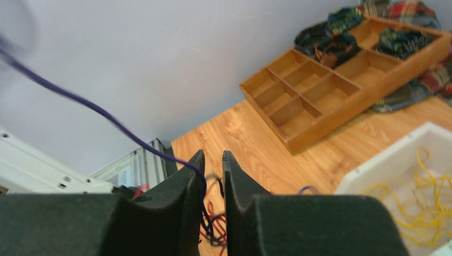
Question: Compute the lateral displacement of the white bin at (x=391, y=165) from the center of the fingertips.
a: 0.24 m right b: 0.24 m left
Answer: a

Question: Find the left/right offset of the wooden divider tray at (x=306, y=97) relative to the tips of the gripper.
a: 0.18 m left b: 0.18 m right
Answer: b

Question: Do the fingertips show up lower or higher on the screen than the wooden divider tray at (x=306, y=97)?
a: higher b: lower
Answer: b

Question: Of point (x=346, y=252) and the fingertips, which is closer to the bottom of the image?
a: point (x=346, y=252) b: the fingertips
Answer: a

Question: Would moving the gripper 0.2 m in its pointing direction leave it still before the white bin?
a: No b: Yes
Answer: a

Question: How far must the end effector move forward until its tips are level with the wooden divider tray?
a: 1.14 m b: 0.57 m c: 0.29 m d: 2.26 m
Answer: c

